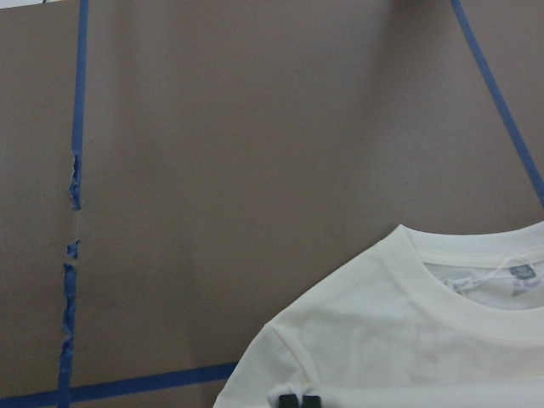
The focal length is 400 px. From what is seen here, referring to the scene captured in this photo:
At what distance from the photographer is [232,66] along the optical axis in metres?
0.394

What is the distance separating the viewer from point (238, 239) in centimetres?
32.5

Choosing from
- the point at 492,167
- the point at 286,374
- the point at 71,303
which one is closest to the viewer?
the point at 286,374

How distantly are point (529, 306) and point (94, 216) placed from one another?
0.353 m

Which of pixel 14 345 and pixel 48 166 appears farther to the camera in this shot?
pixel 48 166

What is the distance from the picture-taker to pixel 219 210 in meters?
0.335

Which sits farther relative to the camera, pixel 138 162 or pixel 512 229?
pixel 138 162

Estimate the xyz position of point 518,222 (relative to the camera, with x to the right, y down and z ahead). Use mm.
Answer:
(201, 13, 323)

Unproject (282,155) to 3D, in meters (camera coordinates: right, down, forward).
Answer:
(0.009, -0.046, 0.354)

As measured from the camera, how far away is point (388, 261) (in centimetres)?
31.0

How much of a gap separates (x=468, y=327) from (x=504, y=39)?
0.294 meters

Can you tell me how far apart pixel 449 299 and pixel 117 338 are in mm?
253

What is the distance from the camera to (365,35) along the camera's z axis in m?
0.405

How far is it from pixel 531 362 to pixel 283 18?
0.381 metres

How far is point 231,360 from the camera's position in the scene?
0.290 metres

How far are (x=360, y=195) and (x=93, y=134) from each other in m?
0.251

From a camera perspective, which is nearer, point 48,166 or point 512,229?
point 512,229

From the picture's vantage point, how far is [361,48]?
0.397m

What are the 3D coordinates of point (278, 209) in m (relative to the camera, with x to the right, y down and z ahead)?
(0.005, 0.003, 0.334)

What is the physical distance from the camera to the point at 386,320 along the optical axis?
0.968 ft

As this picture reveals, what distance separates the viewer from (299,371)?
0.932ft

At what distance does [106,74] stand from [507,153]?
0.384 metres

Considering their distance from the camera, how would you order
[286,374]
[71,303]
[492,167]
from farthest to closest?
[492,167] > [71,303] > [286,374]
